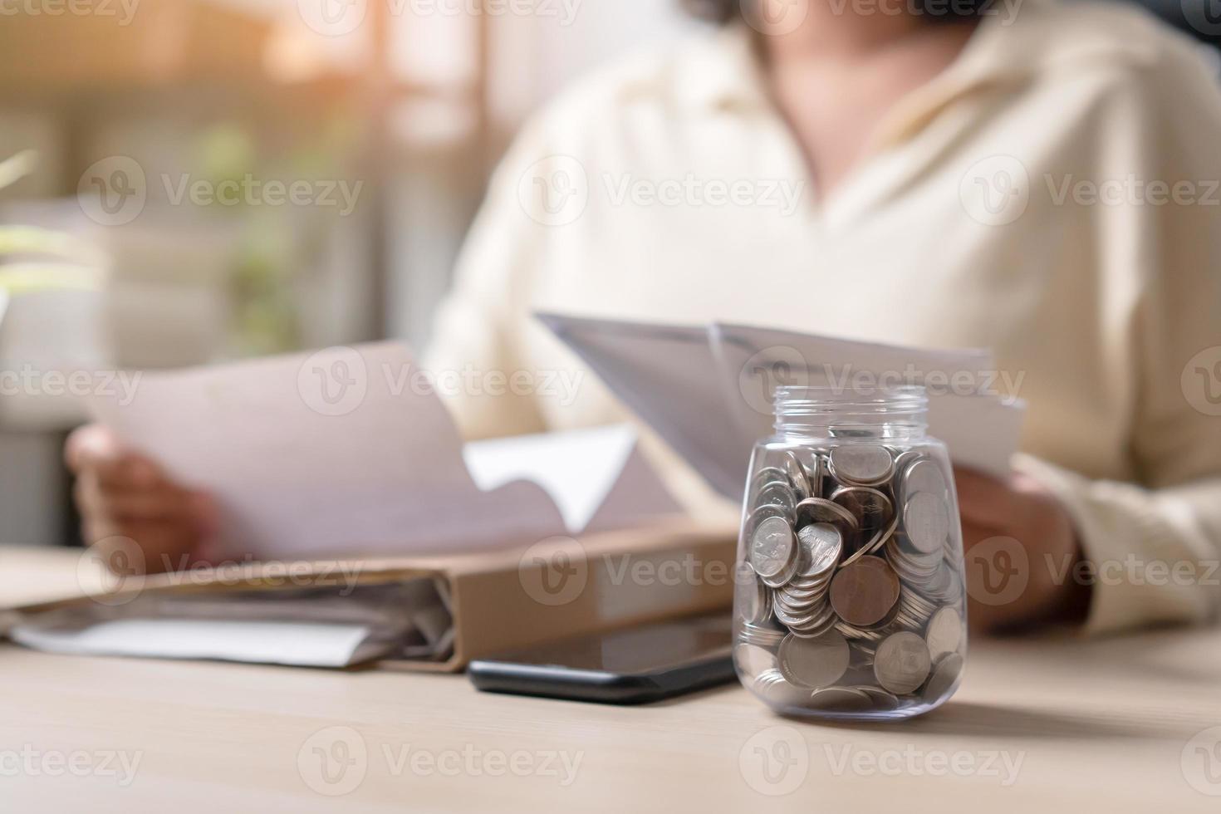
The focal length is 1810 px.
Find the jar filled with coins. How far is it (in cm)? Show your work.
Pixel: (851, 558)
Opposite edges: (849, 392), (851, 717)
Size in the image = √((851 − 849)² + (717 − 392)²) = 325 px
Real size ≈ 11.6 cm
Depth = focal length × real size / size in the image = 1810 × 11.6 / 325 = 64.6 cm
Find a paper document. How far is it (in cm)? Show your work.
Pixel: (335, 457)
Opposite edges: (95, 408), (672, 510)
Size in the image = √((672 − 95)² + (510 − 408)²) = 586 px
Real size ≈ 27.7 cm
Depth = focal length × real size / size in the image = 1810 × 27.7 / 586 = 85.6 cm
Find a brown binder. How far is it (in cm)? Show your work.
Pixel: (457, 593)
Opposite edges: (12, 618), (730, 579)
Size in the image = √((730 − 12)² + (618 − 579)²) = 719 px
Real size ≈ 31.2 cm
Depth = focal length × real size / size in the image = 1810 × 31.2 / 719 = 78.5 cm
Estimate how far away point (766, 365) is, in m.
0.73
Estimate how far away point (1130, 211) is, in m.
1.11
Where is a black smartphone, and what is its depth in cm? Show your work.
Pixel: (620, 664)
Opposite edges: (470, 679), (729, 649)
Size in the image = √((729 − 470)² + (679 − 649)²) = 261 px
Real size ≈ 10.2 cm
Depth = focal length × real size / size in the image = 1810 × 10.2 / 261 = 70.7 cm
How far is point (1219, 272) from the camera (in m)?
1.09
